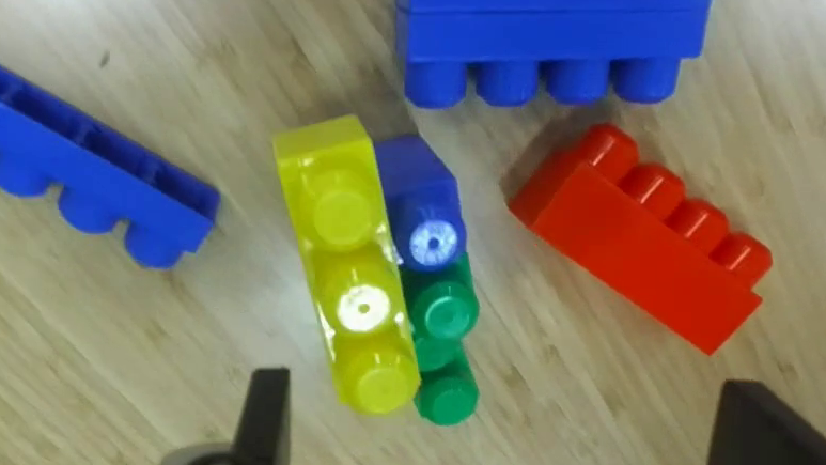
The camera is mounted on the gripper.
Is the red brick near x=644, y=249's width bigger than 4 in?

no

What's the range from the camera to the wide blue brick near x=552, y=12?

It's about 313 mm away.

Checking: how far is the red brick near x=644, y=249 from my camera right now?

That's 367 mm.

